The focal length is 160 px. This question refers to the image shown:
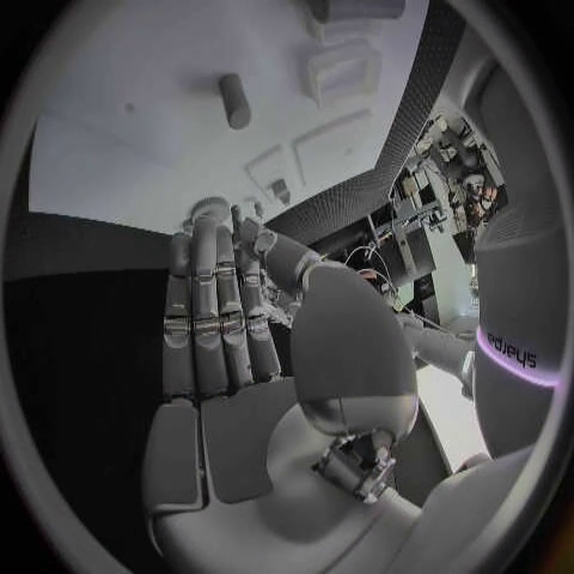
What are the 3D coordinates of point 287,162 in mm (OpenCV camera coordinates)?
(8, -140, 203)

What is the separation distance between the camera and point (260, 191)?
245mm

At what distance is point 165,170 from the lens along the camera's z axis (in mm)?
127

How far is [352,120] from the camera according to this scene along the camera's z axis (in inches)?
6.01

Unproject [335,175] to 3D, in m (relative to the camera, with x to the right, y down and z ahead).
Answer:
(0.101, -0.169, 0.270)

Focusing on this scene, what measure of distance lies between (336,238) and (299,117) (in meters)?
1.37

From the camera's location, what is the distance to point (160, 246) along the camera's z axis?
243 millimetres

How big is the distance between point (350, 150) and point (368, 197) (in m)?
0.30

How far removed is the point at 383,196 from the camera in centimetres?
48.3

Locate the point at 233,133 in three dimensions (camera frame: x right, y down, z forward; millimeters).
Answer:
(-49, -125, 132)

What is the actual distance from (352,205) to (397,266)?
933 millimetres

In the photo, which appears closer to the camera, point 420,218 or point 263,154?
point 263,154

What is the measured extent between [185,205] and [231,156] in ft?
0.29

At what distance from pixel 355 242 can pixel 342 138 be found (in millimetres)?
1418

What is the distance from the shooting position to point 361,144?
0.660ft

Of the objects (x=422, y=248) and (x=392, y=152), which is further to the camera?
(x=422, y=248)

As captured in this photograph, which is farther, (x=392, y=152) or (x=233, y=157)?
(x=392, y=152)

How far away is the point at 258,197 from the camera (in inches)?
10.16

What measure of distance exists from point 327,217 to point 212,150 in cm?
41.4

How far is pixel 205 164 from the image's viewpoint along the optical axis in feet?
0.49

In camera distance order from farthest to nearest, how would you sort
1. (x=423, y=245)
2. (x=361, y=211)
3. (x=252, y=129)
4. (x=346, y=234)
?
(x=346, y=234) → (x=423, y=245) → (x=361, y=211) → (x=252, y=129)

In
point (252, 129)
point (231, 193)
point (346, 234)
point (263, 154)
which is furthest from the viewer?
point (346, 234)

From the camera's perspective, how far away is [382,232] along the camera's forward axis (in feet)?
3.62
